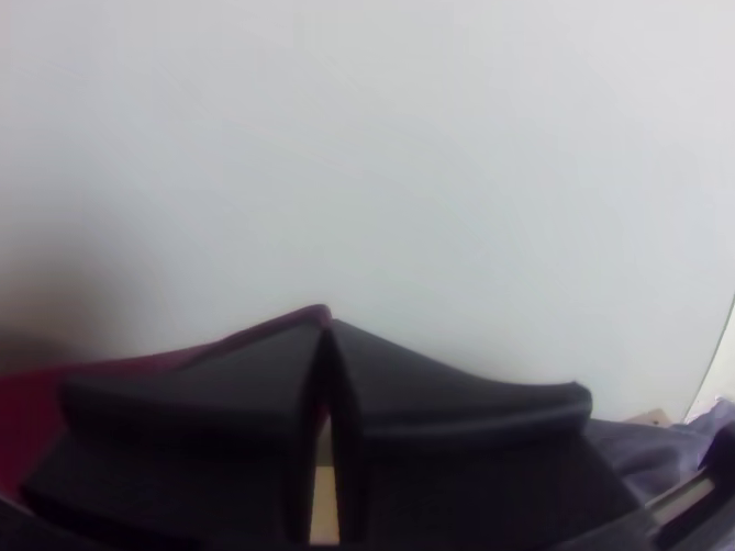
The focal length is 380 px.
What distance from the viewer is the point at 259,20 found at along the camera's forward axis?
0.265m

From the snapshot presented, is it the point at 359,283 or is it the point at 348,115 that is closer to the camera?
the point at 348,115

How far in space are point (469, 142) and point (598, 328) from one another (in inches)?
11.48

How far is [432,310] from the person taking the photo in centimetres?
38.8

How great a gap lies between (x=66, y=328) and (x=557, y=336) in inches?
25.00

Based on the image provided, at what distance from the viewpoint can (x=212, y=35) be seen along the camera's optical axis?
26.7 centimetres

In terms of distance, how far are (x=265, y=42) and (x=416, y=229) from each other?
0.726 ft

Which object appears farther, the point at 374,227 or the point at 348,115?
the point at 374,227

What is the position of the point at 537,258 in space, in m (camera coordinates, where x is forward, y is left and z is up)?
(0.368, -0.179, 0.014)

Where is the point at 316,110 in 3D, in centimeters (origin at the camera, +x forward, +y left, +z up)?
(30.2, 4.2, 14.3)

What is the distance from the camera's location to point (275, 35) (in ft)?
0.892

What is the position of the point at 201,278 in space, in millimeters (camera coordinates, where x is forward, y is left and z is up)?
(366, 171, -6)

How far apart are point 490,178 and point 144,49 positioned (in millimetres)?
356

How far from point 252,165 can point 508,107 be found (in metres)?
0.243

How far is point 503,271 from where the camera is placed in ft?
1.222

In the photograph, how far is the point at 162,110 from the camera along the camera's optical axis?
29.3 centimetres

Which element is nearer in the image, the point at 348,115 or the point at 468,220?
the point at 348,115

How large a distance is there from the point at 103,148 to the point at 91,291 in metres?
0.179

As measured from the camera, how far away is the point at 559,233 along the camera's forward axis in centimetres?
35.7

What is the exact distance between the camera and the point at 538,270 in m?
0.374

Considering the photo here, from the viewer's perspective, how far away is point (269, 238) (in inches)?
13.80
